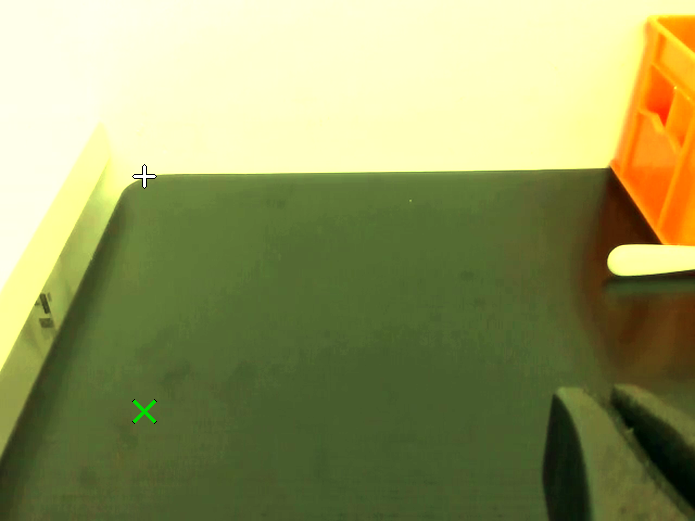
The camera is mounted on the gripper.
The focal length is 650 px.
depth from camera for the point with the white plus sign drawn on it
575 millimetres
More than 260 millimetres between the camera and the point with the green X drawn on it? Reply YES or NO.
YES
